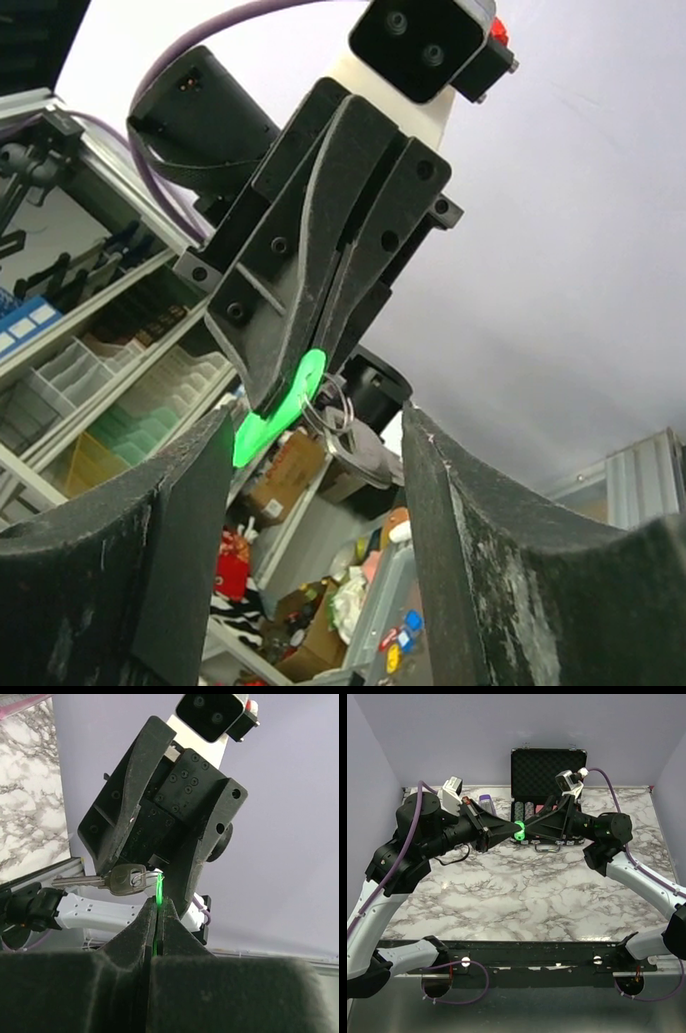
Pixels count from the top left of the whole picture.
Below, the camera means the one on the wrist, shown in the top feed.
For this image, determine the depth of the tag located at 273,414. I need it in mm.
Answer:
That's 152 mm.
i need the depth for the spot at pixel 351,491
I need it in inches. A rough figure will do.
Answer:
Depth: 118 in.
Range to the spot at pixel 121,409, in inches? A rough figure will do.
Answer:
Approximately 90 in.
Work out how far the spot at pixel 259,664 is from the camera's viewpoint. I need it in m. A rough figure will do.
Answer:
Roughly 1.95 m.
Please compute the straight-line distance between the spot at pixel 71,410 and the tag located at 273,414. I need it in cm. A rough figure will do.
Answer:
roughly 217 cm
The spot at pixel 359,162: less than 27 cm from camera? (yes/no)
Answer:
yes
